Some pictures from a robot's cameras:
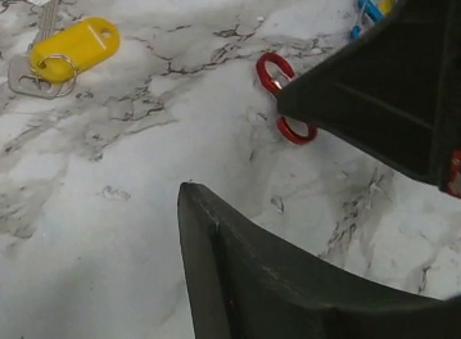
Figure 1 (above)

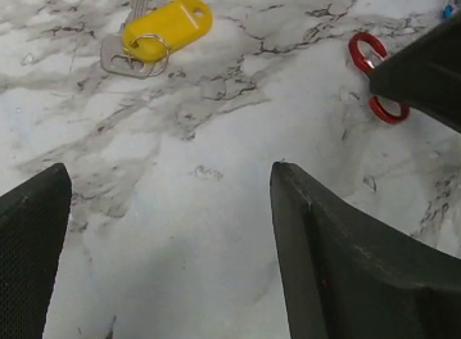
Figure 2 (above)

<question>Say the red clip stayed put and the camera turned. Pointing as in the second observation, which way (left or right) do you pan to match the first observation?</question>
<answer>Right.</answer>
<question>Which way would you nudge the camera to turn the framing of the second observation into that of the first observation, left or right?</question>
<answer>Right.</answer>
